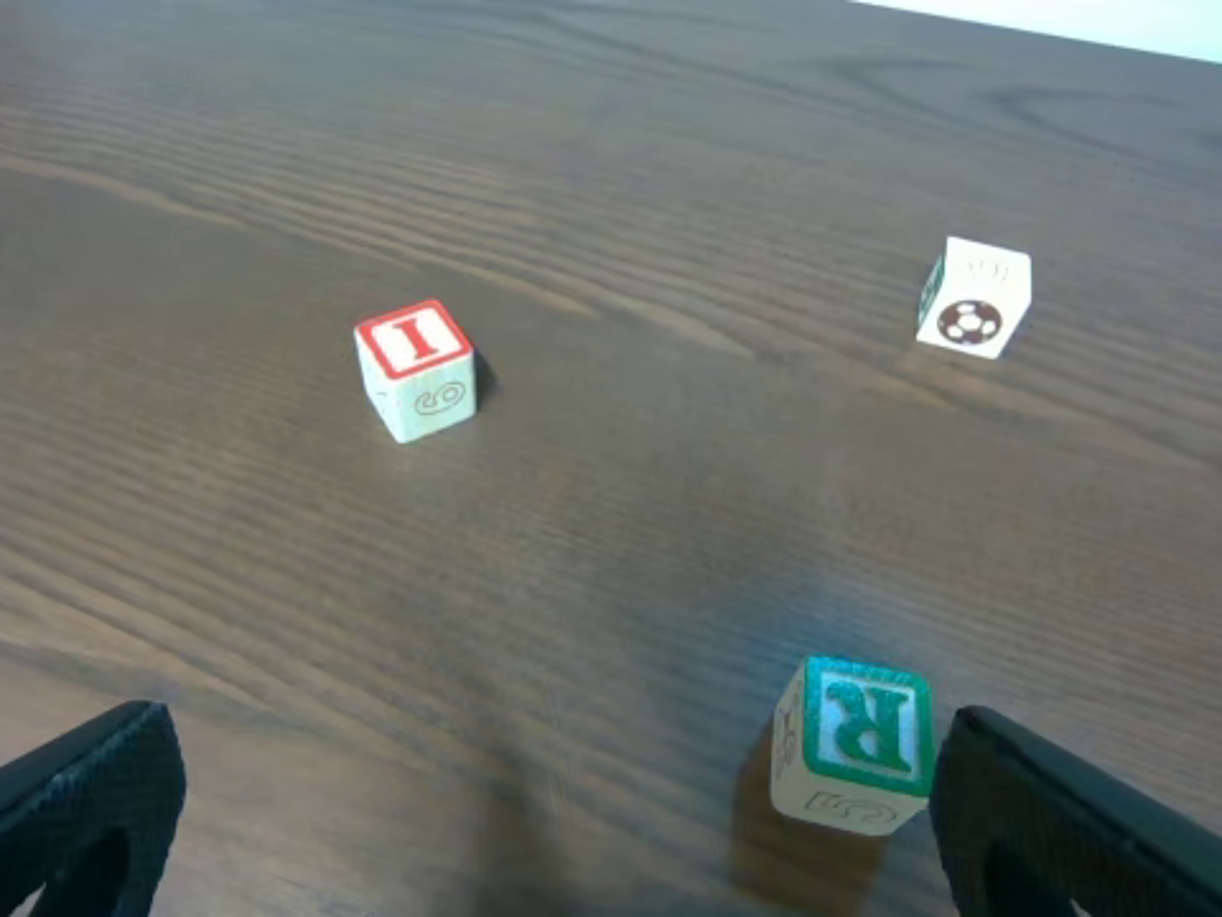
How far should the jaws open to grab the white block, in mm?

34 mm wide.

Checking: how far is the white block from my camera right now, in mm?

Looks like 294 mm.

